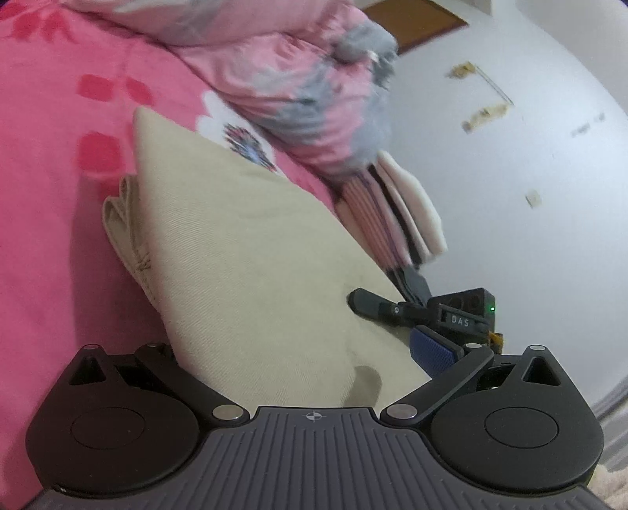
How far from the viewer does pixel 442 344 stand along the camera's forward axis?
0.365ft

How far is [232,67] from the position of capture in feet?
1.314

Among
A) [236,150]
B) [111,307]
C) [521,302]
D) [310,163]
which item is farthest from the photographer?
[521,302]

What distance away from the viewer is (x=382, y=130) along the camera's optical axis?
0.820 m

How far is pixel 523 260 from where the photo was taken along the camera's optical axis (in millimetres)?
1320

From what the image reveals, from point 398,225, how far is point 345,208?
157 millimetres

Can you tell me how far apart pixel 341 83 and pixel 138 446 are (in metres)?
0.702

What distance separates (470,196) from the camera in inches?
57.95

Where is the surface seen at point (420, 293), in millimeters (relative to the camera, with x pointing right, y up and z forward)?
(230, -73, 614)

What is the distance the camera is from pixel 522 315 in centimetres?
129.5

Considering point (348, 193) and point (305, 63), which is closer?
point (305, 63)

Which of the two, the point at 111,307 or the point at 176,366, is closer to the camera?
the point at 176,366

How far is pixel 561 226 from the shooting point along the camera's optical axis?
1227 millimetres

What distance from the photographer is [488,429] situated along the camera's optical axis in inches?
1.97

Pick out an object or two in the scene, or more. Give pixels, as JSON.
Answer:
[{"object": "pink flowered bedspread", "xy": [43, 188]}, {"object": "folded beige garment", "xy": [251, 251]}]

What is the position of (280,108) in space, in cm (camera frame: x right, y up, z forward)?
(-6.2, 27.4, 48.5)

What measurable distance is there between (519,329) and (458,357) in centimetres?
163.4

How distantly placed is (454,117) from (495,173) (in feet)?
1.439
